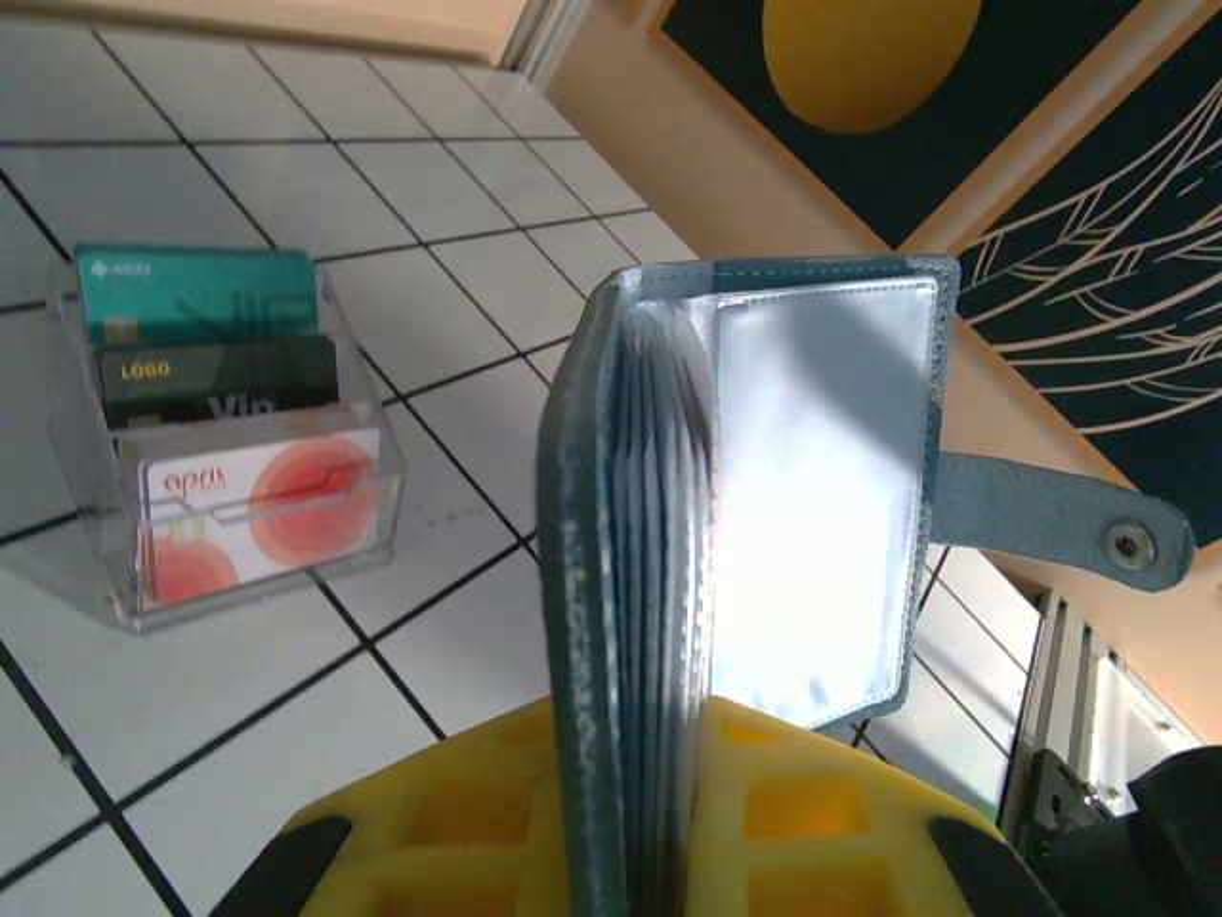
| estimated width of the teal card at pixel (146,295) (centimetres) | 4 |
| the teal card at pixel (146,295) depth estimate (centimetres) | 27 |
